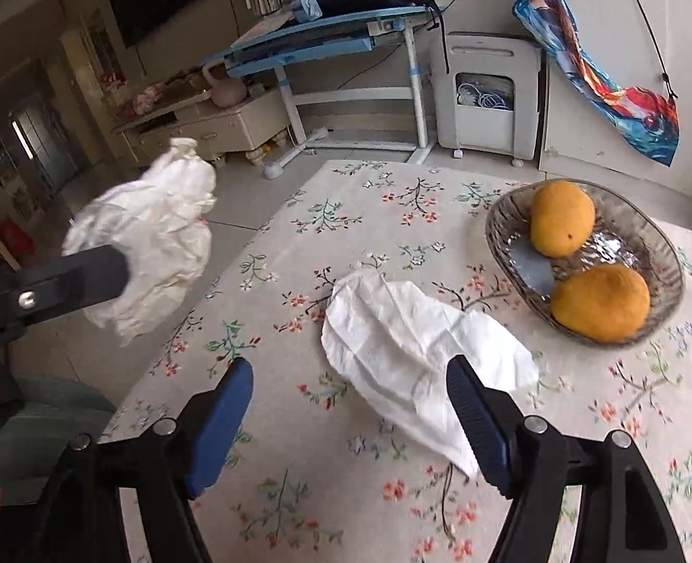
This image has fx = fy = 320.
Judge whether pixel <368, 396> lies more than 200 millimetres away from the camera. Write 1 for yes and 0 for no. 0
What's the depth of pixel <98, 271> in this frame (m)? 0.080 metres
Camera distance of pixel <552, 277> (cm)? 16.7 centimetres
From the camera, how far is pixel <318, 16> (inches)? 25.9 inches
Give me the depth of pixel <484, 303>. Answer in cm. 17.5 centimetres
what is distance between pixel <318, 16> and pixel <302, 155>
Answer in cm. 73.7 centimetres
